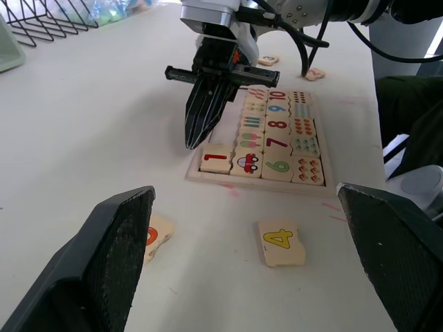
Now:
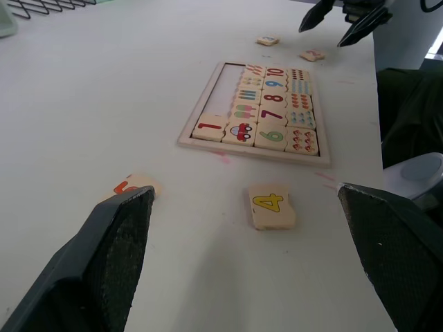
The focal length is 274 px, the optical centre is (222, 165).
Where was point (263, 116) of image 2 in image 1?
[268, 145]
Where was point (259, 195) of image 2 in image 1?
[269, 231]
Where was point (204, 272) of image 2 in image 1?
[221, 314]
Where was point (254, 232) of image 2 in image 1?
[266, 269]
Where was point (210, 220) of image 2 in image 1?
[223, 259]
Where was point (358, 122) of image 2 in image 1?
[361, 146]
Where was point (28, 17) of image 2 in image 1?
[34, 45]
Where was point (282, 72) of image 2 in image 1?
[284, 96]
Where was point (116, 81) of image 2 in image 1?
[123, 112]
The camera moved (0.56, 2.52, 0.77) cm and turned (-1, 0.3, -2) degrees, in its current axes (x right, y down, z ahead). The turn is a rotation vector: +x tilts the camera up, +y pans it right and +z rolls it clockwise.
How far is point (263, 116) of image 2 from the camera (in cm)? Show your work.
In image 1: (268, 145)
Lens distortion: small
Without the rotation = (268, 145) rotated by (1, -0.3, 2) degrees = (267, 142)
Disparity in y = 142 − 116 = 26 px
Pixels from centre = 142 − 165 = -23 px
Depth = (focal length × move down − pixels from centre × move ahead) / disparity = (274 × 2.52 − (-23) × 0.77) / 26 = (690.48 − (-17.71)) / 26 = 708.19 / 26 = 27.2 cm
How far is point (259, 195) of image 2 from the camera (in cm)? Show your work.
In image 1: (269, 231)
Lens distortion: small
Without the rotation = (269, 231) rotated by (1, -0.3, 2) degrees = (265, 227)
Disparity in y = 227 − 195 = 32 px
Pixels from centre = 227 − 165 = 62 px
Depth = (focal length × move down − pixels from centre × move ahead) / disparity = (274 × 2.52 − 62 × 0.77) / 32 = (690.48 − 47.74) / 32 = 642.74 / 32 = 20.1 cm
